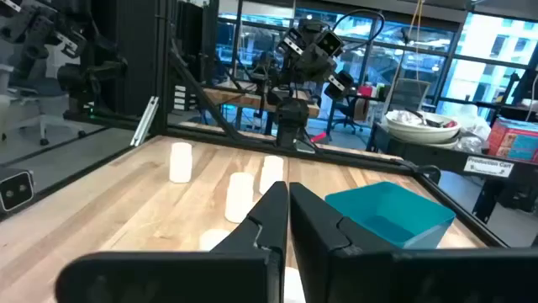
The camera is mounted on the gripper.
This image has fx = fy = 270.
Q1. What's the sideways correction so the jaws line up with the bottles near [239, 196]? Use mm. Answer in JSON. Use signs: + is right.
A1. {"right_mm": -53}

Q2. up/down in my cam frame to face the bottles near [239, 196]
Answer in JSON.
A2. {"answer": "down"}

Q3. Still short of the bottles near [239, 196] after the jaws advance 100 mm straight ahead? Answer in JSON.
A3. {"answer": true}

